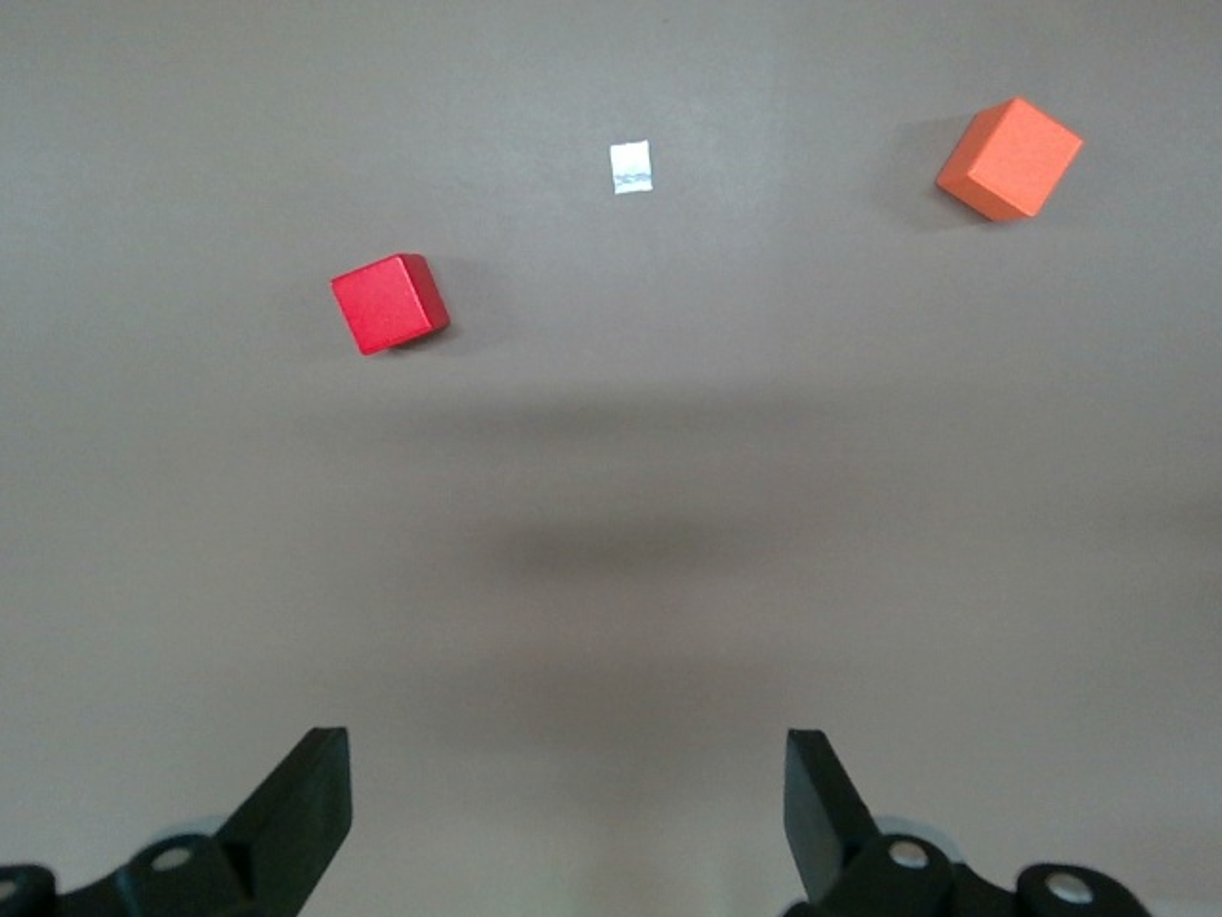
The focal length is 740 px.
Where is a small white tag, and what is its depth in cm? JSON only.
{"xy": [632, 167], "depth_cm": 47.5}
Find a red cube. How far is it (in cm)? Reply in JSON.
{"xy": [388, 302], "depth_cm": 45.2}
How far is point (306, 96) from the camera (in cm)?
46.5
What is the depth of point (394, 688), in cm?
58.0
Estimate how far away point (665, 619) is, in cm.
56.1
